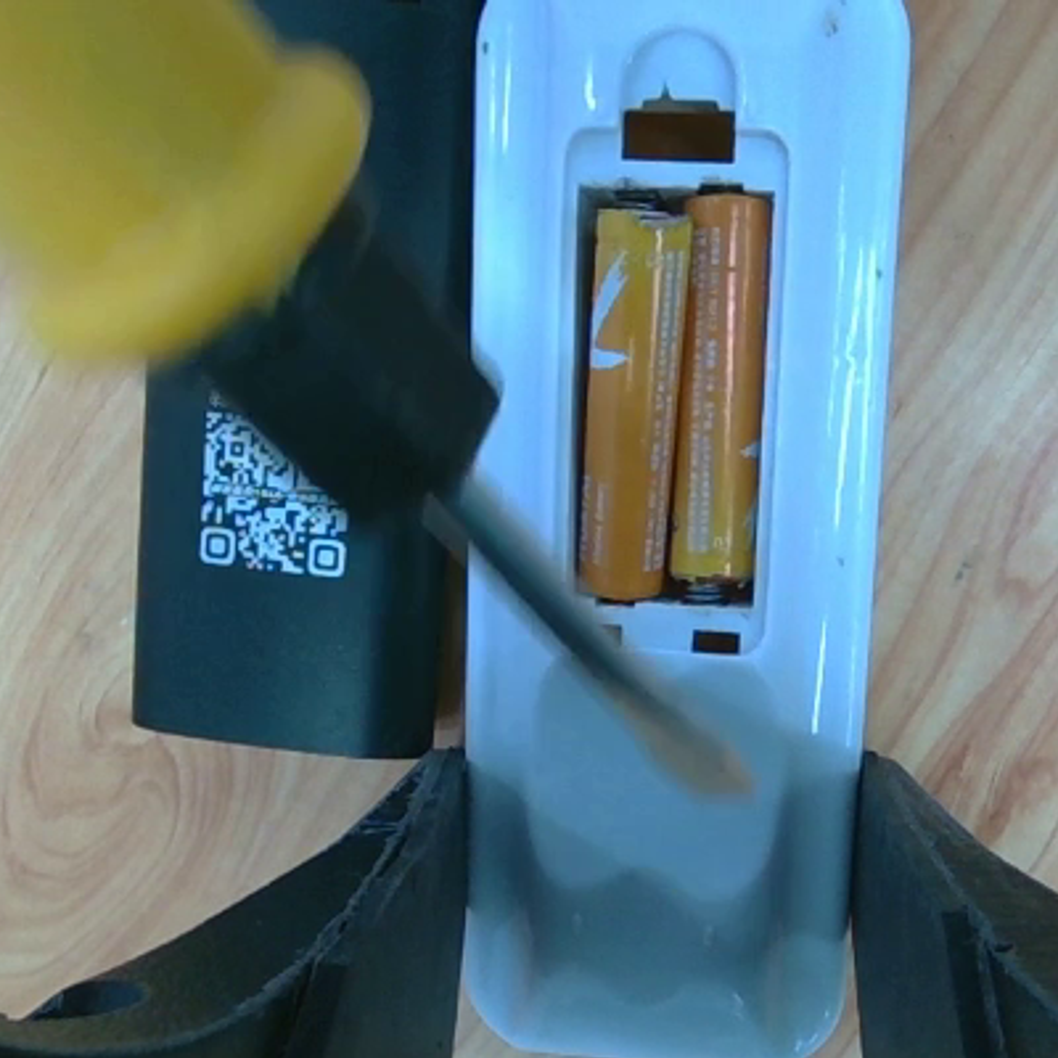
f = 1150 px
Need the farther of the battery near (644, 239) and the screwdriver from the camera. Answer: The battery
Please, the length of the battery near (644, 239)? Answer: 4.2 cm
